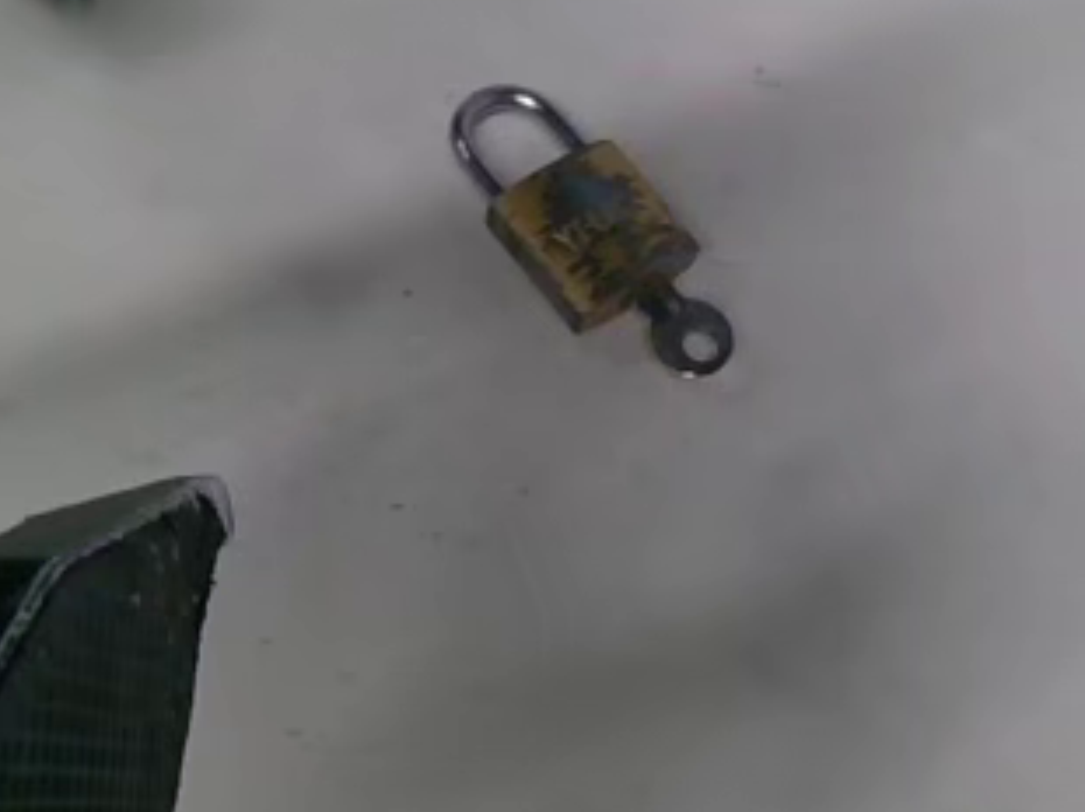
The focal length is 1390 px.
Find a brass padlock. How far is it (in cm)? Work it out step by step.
Location: (586, 222)
Endpoints: (482, 91), (702, 373)
Size in pixels = √((702 - 482)² + (373 - 91)²) = 358 px
Physical size ≈ 5.7 cm
Depth = focal length × physical size / size in pixels = 1390 × 5.7 / 358 = 22.1 cm
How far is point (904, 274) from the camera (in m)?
0.22
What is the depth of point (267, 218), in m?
0.20
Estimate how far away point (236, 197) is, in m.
0.20
